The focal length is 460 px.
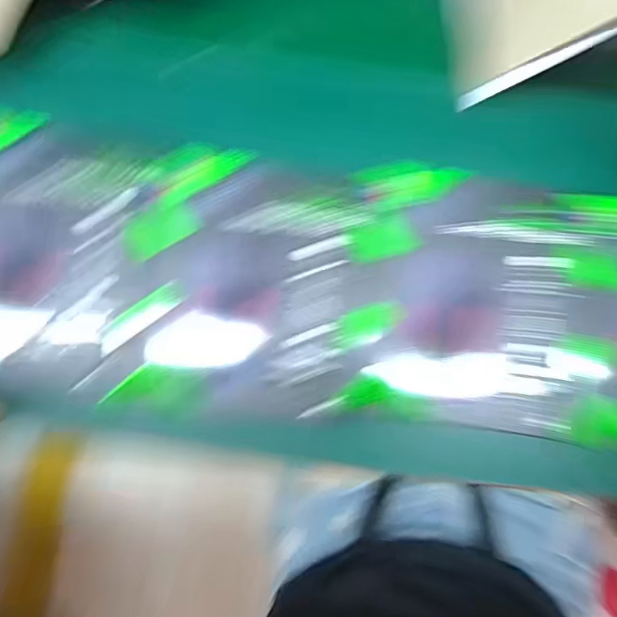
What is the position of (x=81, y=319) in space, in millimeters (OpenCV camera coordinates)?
(-159, 8, 343)

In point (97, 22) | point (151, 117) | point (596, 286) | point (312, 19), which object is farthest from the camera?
point (312, 19)

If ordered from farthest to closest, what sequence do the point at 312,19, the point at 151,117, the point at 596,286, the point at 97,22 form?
the point at 312,19 → the point at 151,117 → the point at 97,22 → the point at 596,286

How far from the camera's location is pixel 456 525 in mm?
497

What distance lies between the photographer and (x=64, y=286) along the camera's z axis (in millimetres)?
344

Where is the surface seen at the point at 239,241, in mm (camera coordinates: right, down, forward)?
(-49, -51, 347)

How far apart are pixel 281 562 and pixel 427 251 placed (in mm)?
397

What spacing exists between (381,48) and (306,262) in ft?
1.060

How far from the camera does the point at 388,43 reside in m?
0.504

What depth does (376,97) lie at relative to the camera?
531 mm

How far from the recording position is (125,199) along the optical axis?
35.2 cm

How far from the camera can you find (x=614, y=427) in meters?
0.297

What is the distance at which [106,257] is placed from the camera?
0.347 meters

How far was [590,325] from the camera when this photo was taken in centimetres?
31.7

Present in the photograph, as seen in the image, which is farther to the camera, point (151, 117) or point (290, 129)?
point (290, 129)

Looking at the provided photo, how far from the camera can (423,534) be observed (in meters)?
0.501

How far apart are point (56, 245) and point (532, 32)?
505 millimetres

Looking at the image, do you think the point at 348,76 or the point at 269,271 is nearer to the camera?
the point at 269,271

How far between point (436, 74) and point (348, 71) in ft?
0.340

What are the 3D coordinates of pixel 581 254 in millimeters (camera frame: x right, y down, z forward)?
(203, -40, 319)

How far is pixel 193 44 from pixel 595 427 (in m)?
0.477

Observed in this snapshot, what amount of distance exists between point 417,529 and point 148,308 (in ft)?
1.226

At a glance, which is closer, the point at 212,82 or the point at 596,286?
the point at 596,286
